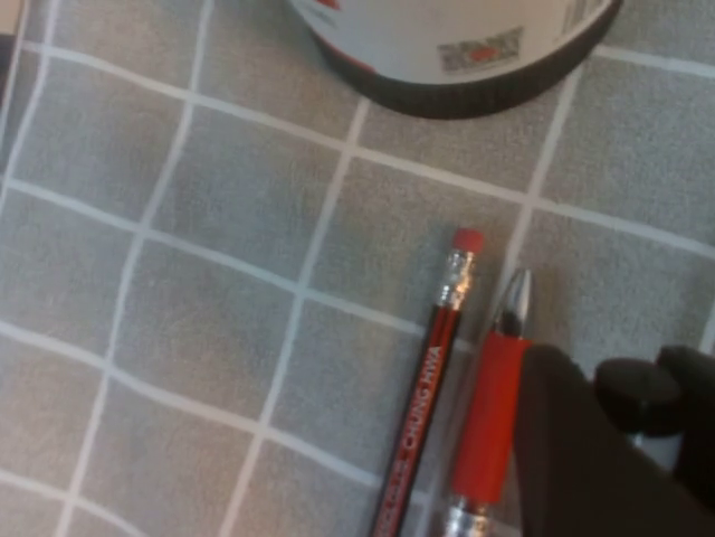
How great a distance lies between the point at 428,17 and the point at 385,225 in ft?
0.224

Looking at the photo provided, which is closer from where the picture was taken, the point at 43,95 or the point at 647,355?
the point at 647,355

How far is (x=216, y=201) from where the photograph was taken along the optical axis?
18.8 cm

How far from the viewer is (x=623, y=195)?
167 mm

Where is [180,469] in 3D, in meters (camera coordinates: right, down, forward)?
(-0.046, 0.053, 0.188)

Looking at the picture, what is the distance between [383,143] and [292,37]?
3.9 centimetres

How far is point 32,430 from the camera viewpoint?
7.77 inches

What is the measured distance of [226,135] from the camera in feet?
0.616

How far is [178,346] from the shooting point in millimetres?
189

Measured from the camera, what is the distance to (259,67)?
186 mm

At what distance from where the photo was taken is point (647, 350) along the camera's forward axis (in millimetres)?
162

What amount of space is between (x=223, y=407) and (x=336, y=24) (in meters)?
0.106

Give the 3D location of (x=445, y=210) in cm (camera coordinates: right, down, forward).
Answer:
(2.5, -1.7, 17.5)

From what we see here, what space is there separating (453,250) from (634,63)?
0.064 meters

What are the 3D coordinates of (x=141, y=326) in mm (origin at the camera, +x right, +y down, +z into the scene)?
(-59, 14, 192)

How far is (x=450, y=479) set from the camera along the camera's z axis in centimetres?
7.5

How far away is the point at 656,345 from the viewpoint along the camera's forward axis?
6.36 inches

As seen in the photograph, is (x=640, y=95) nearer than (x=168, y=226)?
Yes

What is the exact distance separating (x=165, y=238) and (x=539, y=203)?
0.334 feet

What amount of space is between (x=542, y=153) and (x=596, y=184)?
1.5 cm

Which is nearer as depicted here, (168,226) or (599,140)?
(599,140)
